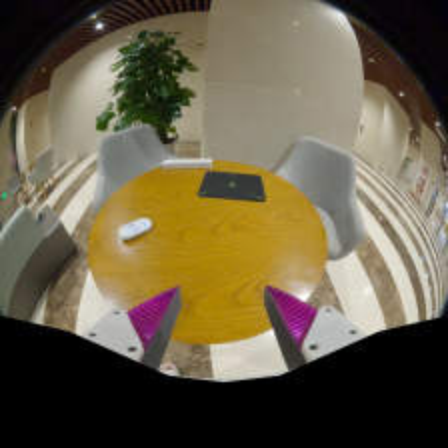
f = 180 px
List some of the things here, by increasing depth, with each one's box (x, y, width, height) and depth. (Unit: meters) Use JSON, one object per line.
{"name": "black laptop", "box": [198, 172, 68, 30], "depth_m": 0.674}
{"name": "white rectangular box", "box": [160, 158, 52, 10], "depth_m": 0.765}
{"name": "gray chair", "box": [276, 136, 90, 124], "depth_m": 1.076}
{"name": "gray chair", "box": [92, 126, 84, 86], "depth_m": 1.118}

